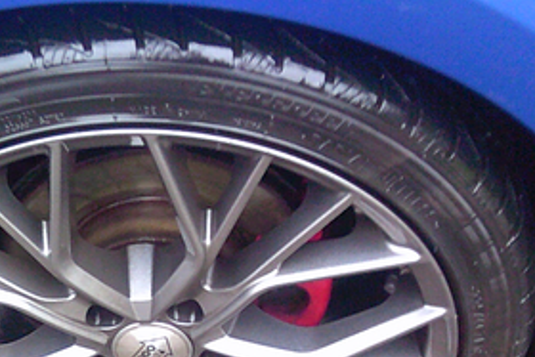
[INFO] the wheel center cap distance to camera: 1.129 metres
